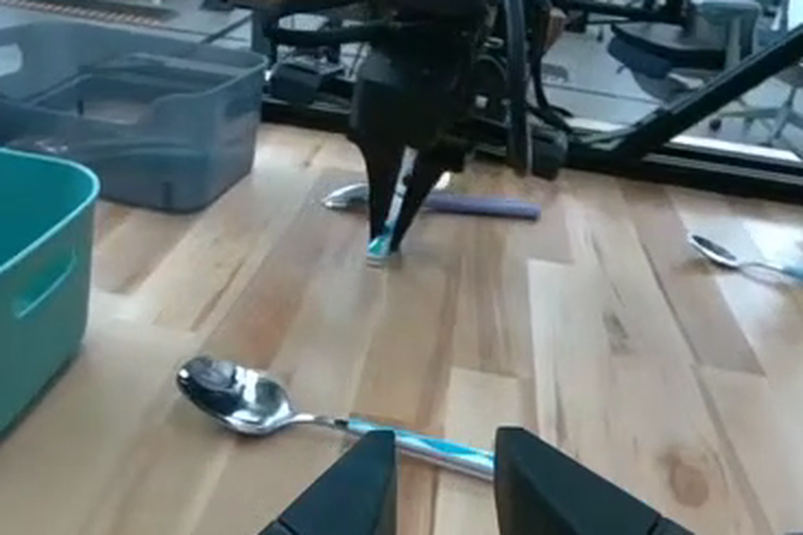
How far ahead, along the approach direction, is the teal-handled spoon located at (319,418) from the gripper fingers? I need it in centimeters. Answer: around 18.9 cm
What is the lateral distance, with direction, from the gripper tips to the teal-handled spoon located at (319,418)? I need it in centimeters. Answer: left: 4.2 cm
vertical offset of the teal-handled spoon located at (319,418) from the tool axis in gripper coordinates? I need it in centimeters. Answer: down: 8.5 cm
